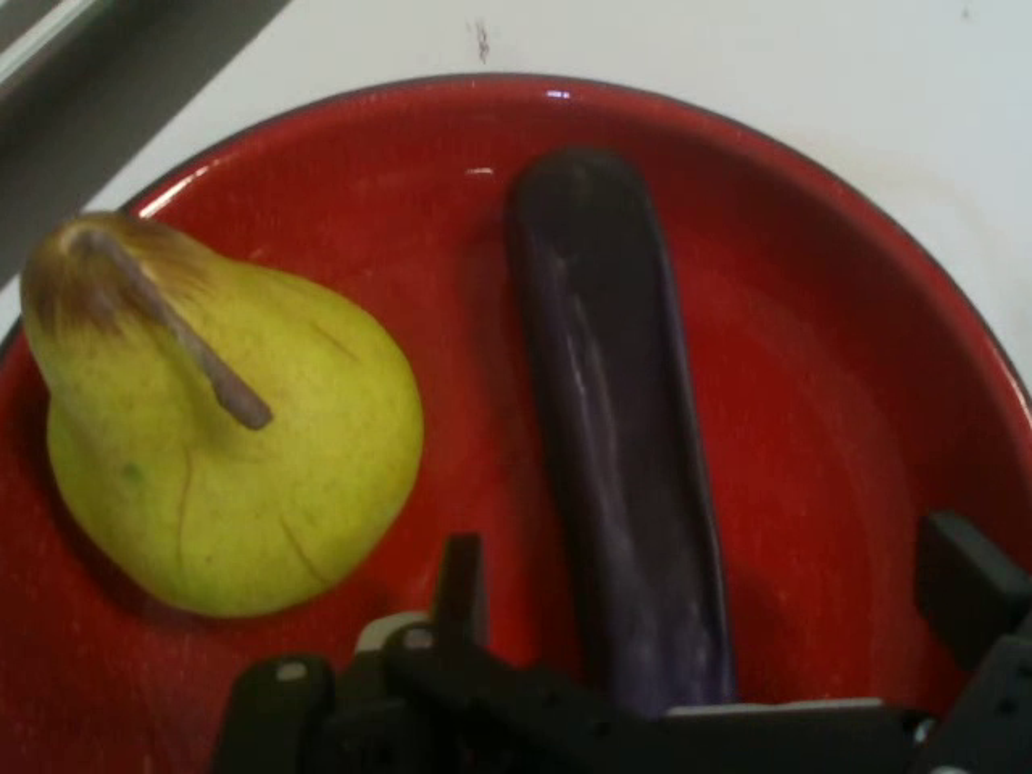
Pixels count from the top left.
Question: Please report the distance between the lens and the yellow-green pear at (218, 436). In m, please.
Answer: I'd say 0.174 m.

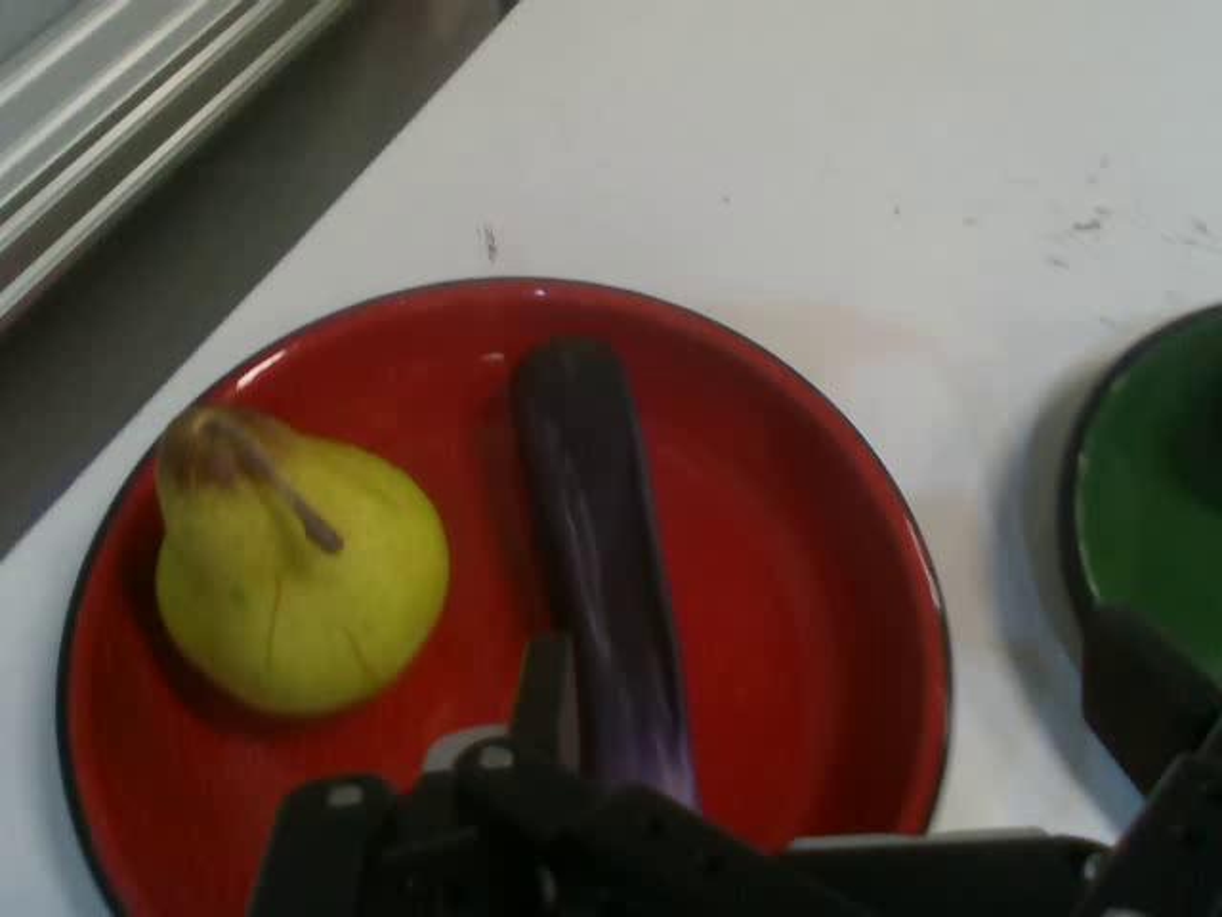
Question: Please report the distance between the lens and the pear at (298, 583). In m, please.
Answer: I'd say 0.287 m.

